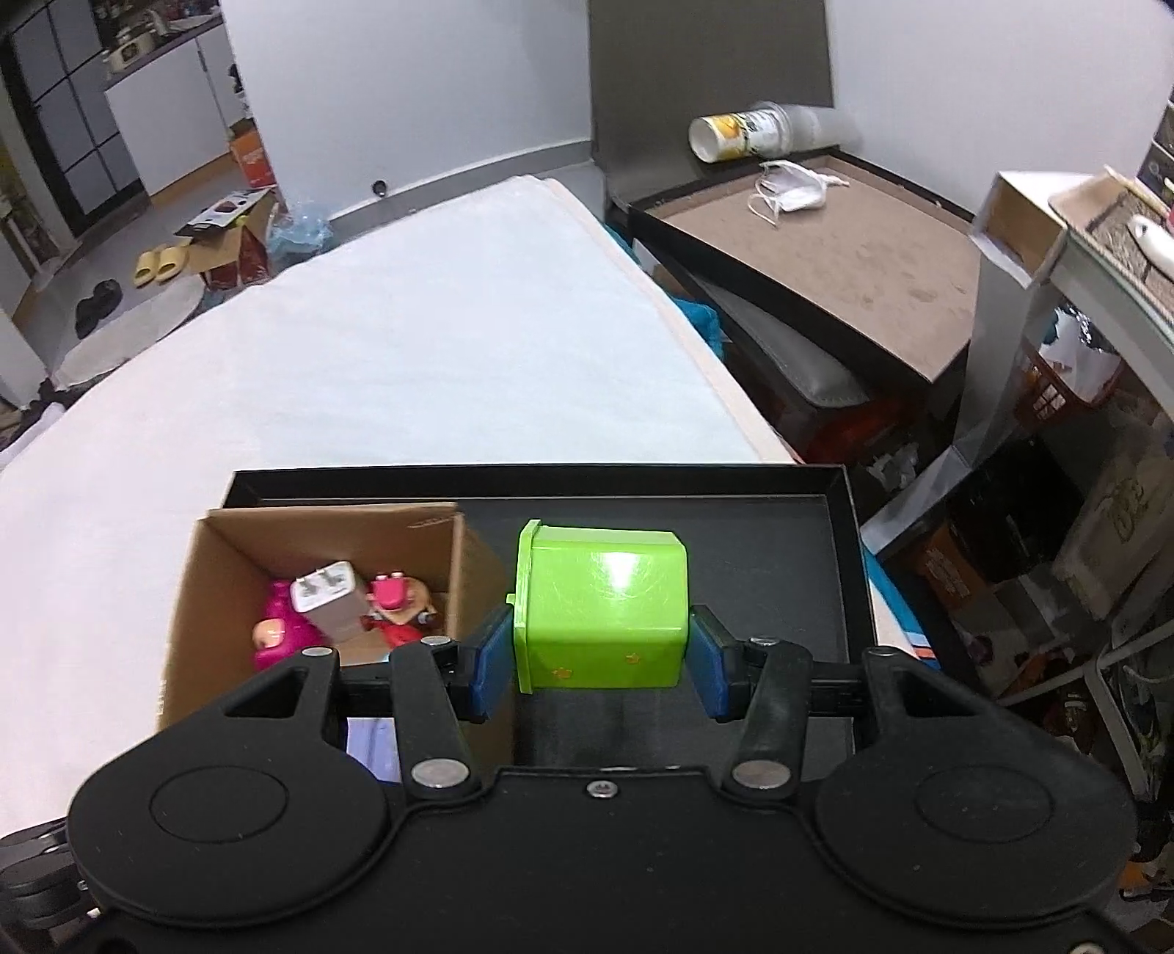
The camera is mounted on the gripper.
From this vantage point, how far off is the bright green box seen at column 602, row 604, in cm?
The bright green box seen at column 602, row 604 sits about 12.6 cm away.

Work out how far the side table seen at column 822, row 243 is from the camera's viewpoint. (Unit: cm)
Estimated at 49.6 cm.

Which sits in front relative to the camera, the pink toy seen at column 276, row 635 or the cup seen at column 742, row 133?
Closer: the pink toy

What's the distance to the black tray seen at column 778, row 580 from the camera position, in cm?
29.0 cm.

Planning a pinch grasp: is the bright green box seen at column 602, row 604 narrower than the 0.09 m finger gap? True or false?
True

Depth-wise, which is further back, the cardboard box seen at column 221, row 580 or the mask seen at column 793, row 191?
My answer is the mask.

